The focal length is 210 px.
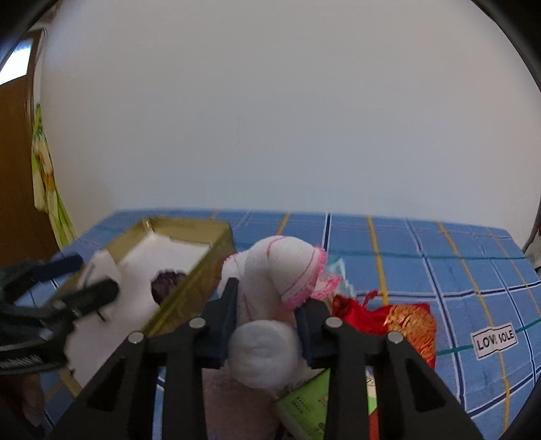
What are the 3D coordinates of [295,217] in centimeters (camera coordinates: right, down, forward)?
(5.9, -3.4, 40.2)

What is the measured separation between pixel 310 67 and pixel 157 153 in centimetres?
37.3

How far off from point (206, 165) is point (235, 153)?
2.70 inches

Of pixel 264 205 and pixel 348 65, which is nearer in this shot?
pixel 348 65

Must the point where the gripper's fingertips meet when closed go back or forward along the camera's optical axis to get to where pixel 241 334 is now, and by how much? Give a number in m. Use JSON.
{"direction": "back", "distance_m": 0.047}

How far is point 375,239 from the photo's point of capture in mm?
306

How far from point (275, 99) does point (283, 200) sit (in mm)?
202

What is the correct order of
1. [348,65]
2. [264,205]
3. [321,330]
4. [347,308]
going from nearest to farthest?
[321,330]
[347,308]
[348,65]
[264,205]

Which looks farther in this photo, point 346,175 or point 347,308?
point 346,175

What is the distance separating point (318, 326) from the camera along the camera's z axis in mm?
81

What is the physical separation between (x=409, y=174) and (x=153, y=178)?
0.58m

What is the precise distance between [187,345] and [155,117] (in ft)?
1.53

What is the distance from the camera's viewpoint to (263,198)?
16.99 inches

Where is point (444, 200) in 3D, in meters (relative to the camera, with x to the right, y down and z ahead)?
(0.373, -0.071, 0.314)

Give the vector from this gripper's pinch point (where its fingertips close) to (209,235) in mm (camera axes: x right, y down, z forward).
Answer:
(-85, -37, 180)

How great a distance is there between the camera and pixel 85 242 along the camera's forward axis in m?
0.43

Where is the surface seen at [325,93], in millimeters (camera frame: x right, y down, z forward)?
(110, -256, 306)

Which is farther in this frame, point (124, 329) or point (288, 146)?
point (288, 146)

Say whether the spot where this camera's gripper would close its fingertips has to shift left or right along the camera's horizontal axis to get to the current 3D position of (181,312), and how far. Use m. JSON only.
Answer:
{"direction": "left", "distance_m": 0.087}

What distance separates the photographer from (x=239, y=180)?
419 mm

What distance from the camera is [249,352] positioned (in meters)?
0.08

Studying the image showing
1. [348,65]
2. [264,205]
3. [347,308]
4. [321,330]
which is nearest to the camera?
[321,330]

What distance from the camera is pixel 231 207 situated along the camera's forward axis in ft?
1.50

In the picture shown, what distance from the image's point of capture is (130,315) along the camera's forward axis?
215 millimetres

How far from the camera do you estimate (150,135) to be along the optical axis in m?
0.39

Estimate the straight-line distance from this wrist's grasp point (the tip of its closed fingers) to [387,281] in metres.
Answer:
0.18

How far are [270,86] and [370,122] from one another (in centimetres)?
19.1
